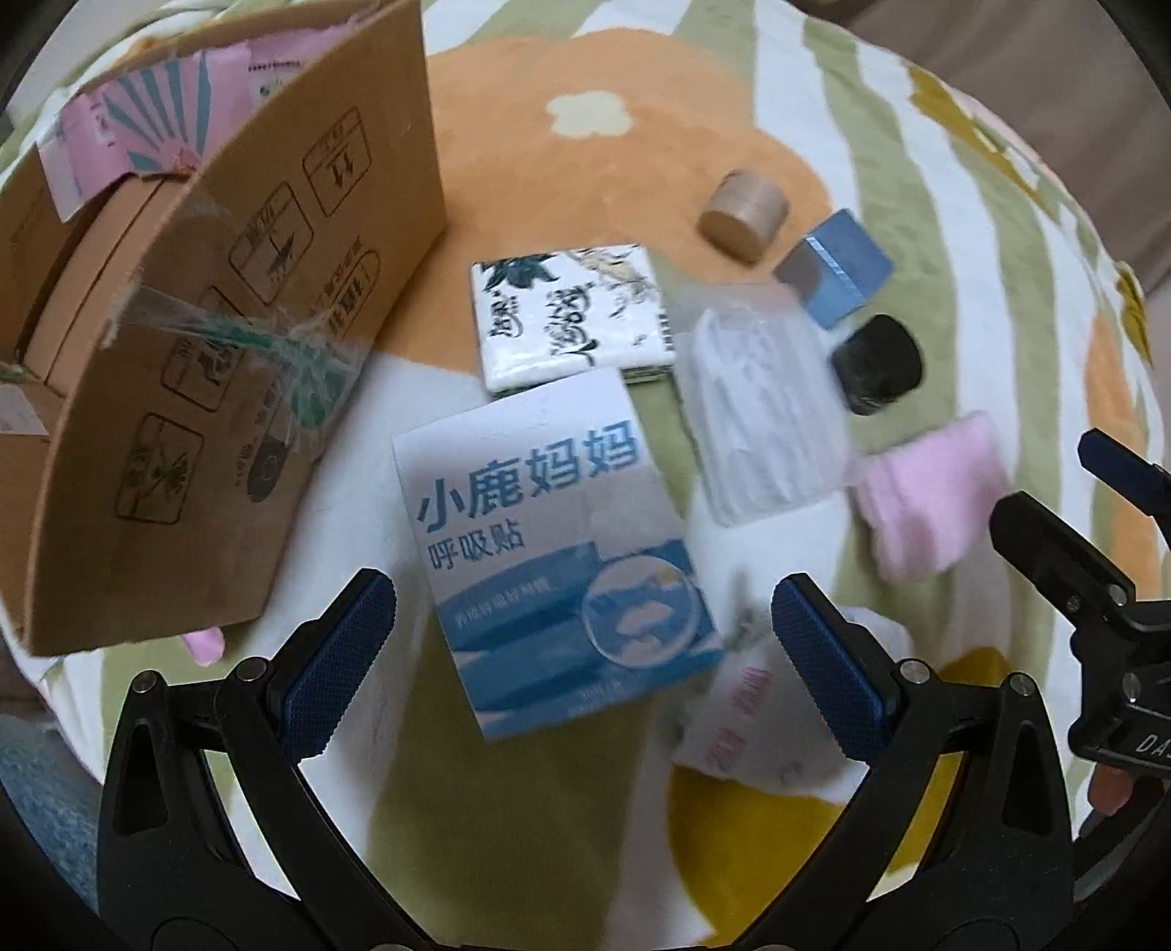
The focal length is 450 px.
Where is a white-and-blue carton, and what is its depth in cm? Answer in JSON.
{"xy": [557, 564], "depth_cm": 10.6}
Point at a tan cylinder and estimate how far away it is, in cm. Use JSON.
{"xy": [743, 213], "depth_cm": 15.8}
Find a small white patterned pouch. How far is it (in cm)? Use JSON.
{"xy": [762, 718], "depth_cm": 9.5}
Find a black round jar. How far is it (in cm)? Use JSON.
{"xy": [879, 363], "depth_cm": 14.7}
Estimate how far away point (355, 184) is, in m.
0.090
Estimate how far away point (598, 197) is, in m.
0.173
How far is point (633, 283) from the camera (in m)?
0.143
